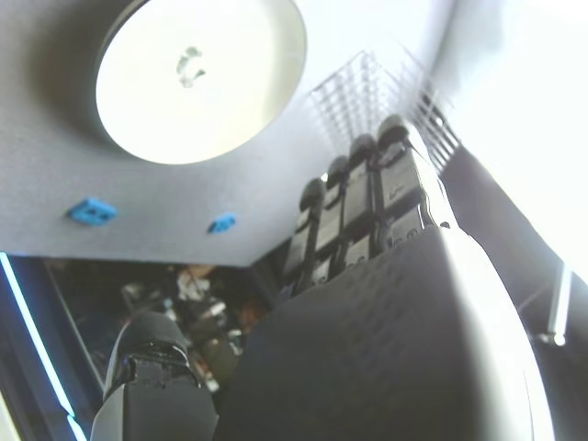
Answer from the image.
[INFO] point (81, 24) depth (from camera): 18.4 centimeters
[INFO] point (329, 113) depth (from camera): 45.1 centimeters
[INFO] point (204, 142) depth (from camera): 32.5 centimeters
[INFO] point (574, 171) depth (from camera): 46.3 centimeters
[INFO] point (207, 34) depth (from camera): 24.1 centimeters
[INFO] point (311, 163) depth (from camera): 56.2 centimeters
